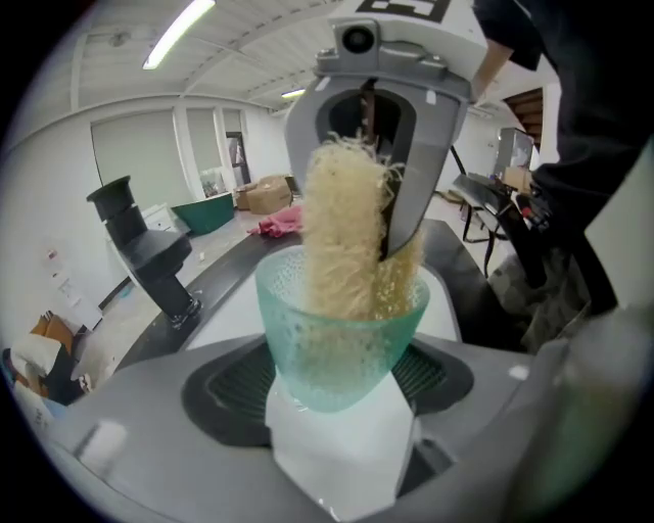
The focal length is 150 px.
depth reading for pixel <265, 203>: 2.66 metres
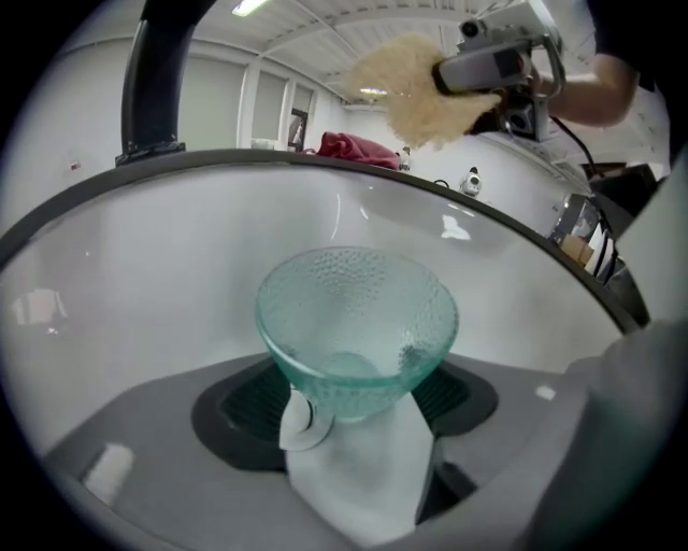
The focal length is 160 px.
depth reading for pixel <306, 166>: 0.15 metres
